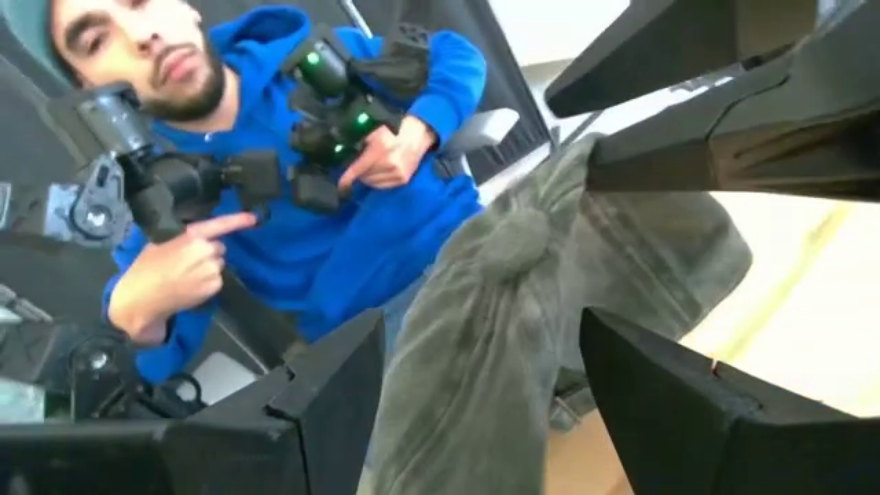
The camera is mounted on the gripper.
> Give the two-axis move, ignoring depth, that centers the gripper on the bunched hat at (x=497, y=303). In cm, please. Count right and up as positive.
[0.2, 0.6]
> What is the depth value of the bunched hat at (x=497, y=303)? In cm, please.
10.8
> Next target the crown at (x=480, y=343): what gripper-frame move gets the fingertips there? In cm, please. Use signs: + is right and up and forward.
[-0.2, -0.2, -0.5]
